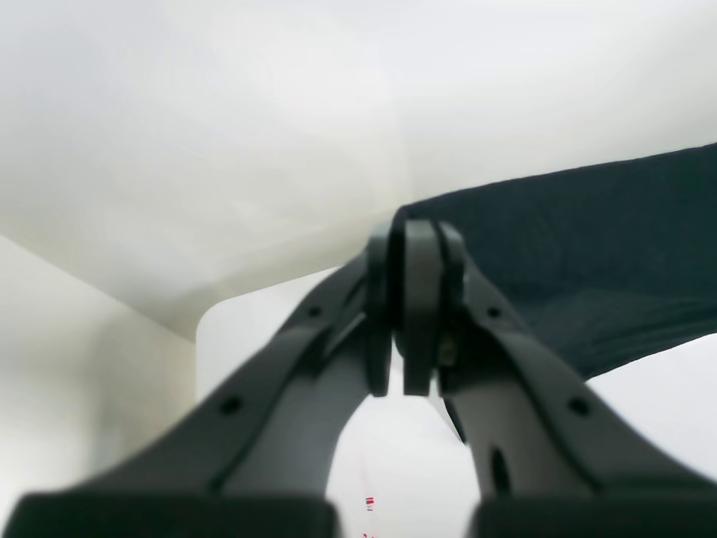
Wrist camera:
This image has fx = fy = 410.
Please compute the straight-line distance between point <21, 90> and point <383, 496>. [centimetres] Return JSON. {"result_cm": 62.4}
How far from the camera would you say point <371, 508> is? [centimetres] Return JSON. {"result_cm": 49.2}
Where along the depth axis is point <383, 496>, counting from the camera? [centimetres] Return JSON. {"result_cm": 49.4}
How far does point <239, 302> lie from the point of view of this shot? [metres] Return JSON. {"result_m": 0.700}
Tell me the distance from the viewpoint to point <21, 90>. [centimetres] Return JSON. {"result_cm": 49.7}
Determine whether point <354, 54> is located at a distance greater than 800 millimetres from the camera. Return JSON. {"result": false}
